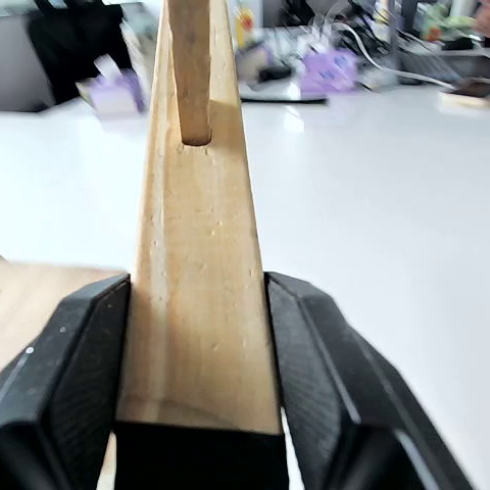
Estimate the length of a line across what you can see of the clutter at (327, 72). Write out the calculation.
Physical size ~ 10.4 cm
Edges: (299, 75), (356, 69)
Size in pixels = sqrt((356 - 299)**2 + (75 - 69)**2) = 57 px
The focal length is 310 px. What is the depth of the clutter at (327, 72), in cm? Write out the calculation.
Distance = focal length * physical size / size in pixels = 310 * 10.4 / 57 = 56.6 cm
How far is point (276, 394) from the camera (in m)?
0.07
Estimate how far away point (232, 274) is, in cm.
9.1
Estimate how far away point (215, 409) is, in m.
0.07
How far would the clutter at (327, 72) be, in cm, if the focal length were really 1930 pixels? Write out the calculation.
Distance = focal length * physical size / size in pixels = 1930 * 10.4 / 57 = 352.1 cm
